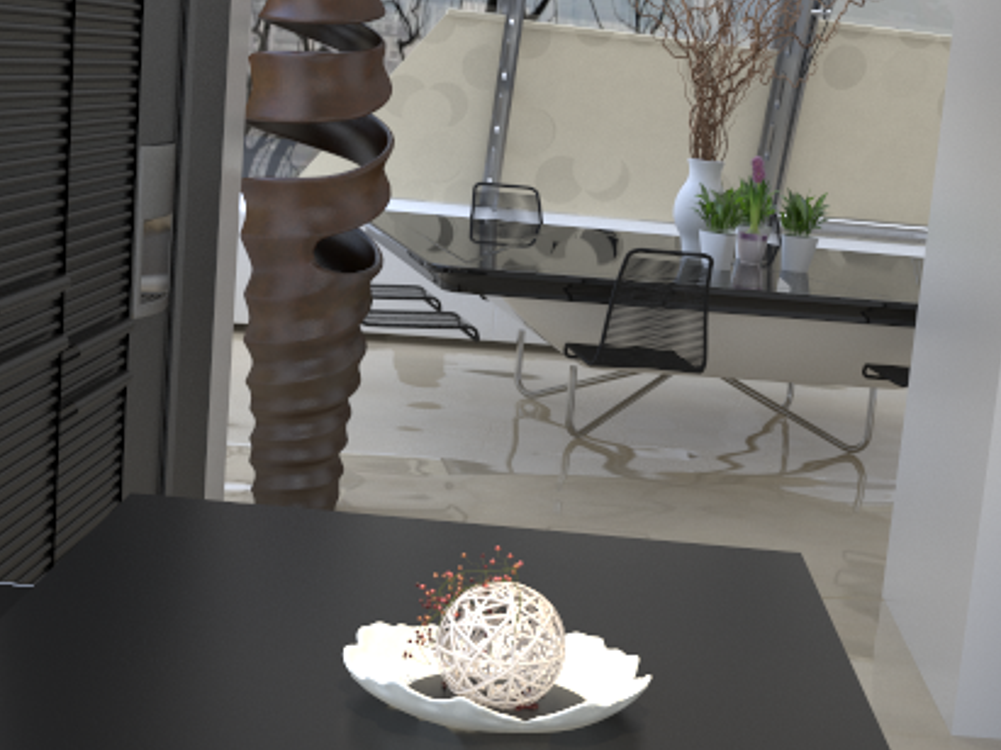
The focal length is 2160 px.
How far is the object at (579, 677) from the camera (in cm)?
238.4
